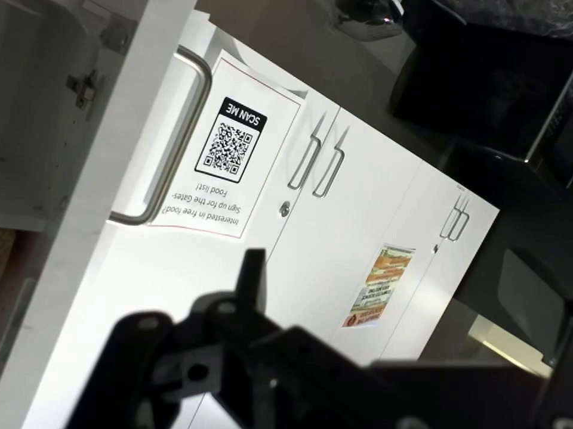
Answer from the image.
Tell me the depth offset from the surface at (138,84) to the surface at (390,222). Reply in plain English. The surface at (390,222) sits deeper in the scene than the surface at (138,84), by 95.4 centimetres.
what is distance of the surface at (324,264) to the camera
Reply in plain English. The distance from the camera to the surface at (324,264) is 102.7 centimetres.
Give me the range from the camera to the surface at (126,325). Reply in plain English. From the lens, the surface at (126,325) is about 10.7 centimetres away.
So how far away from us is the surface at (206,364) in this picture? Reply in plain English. The estimated depth of the surface at (206,364) from the camera is 11.5 centimetres.
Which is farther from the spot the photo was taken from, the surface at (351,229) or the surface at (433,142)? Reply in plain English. Of the surface at (351,229) and the surface at (433,142), the one sitting further away is the surface at (433,142).
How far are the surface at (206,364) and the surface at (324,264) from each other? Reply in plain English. The surface at (206,364) and the surface at (324,264) are 92.3 centimetres apart.
